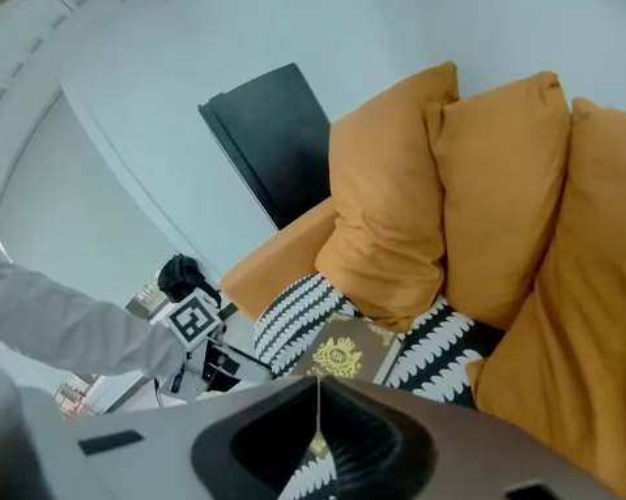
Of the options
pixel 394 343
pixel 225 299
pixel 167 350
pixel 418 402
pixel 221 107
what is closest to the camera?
pixel 418 402

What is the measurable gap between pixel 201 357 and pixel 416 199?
1.401 ft

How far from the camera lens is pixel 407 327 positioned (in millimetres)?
334

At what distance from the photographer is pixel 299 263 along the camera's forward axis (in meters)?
0.65

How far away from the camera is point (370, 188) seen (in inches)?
15.67

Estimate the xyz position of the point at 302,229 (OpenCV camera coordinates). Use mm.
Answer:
(-33, -67, 626)

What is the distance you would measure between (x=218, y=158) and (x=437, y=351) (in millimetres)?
1454

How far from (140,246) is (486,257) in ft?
6.12

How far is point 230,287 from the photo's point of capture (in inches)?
23.73

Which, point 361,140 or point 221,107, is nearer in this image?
point 361,140

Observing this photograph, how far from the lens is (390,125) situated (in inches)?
12.51

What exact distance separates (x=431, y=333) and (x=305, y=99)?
87.8 cm

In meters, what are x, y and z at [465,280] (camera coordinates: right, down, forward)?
(0.251, 0.042, 0.272)

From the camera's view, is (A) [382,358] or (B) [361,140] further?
(B) [361,140]

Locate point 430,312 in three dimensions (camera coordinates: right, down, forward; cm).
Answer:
(23.2, 11.8, 33.9)

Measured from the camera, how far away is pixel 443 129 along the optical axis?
0.777 ft

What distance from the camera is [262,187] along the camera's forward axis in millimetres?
742

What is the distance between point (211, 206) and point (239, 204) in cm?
19.7

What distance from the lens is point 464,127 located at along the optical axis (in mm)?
205

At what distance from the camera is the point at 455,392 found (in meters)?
0.21

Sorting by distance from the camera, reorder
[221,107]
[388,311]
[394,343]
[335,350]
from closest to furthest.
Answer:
[394,343]
[335,350]
[388,311]
[221,107]

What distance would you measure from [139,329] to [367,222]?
46.5 centimetres

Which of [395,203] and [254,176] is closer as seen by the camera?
[395,203]
